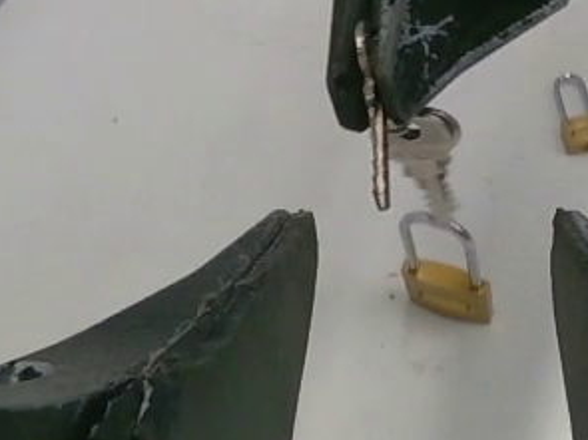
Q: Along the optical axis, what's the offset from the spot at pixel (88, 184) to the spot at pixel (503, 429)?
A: -18 cm.
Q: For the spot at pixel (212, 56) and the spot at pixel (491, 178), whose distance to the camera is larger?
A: The spot at pixel (212, 56).
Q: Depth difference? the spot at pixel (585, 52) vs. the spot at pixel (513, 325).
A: 10 cm.
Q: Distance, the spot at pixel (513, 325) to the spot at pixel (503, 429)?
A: 7 cm.
